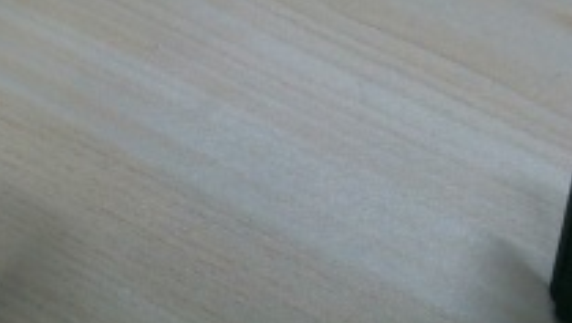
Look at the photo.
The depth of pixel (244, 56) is 4.7 inches.
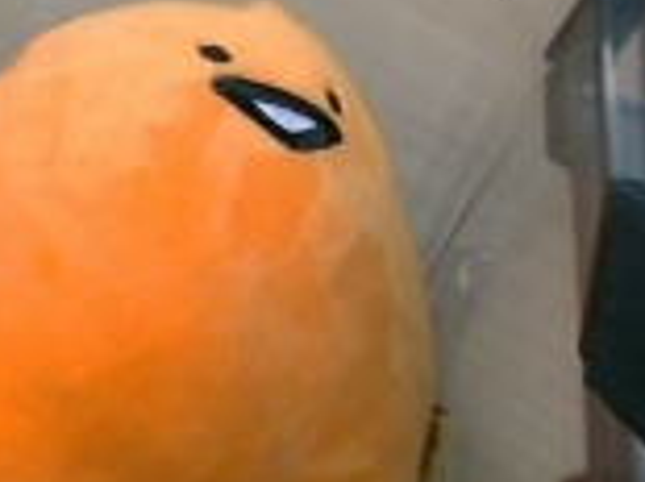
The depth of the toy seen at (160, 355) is 5.4 inches.
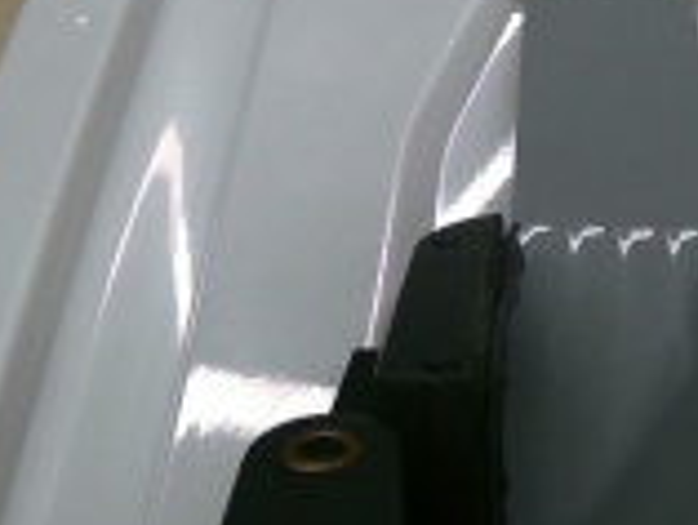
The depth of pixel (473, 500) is 3.0 inches.
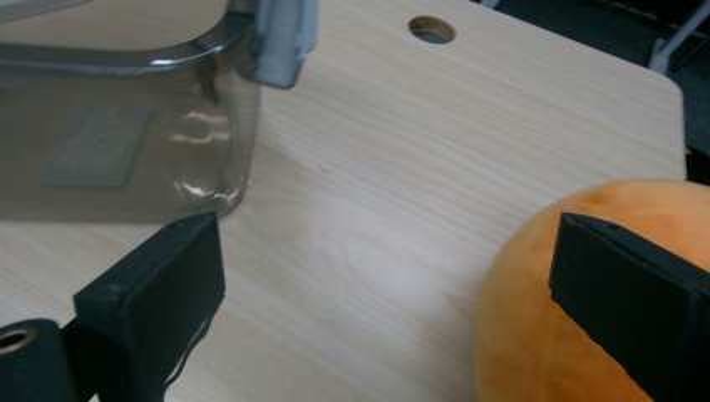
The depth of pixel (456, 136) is 11.5 inches.
